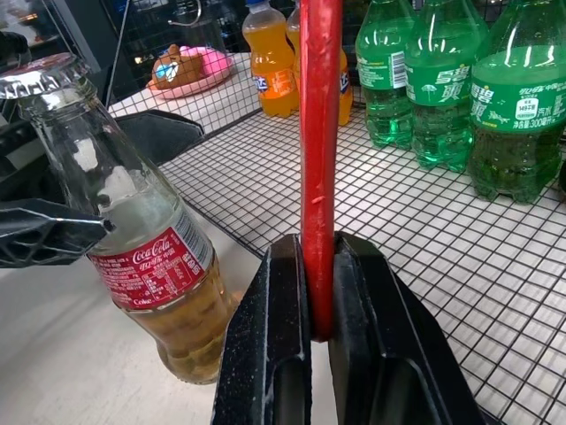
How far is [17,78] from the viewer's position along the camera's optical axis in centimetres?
12.4

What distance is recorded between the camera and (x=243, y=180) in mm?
364

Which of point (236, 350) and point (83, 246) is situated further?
point (83, 246)

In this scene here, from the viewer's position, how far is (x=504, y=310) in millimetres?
194

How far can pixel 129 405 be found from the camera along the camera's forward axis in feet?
0.66

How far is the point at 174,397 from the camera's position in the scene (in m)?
0.20

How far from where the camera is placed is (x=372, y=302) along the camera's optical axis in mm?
64

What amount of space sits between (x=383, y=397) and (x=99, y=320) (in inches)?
10.06

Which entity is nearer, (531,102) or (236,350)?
(236,350)

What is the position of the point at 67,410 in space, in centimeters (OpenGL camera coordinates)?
(-12.9, -11.9, -20.9)

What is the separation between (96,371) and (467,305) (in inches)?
9.19

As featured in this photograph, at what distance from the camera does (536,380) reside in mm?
164

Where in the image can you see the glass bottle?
(160, 266)

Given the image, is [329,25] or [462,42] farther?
[462,42]

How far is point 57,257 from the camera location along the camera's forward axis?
0.13m

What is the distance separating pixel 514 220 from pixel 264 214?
19.0 centimetres

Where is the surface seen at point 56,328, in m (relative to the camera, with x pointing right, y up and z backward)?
(-0.171, -0.088, -0.264)

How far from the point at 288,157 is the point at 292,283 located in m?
0.32
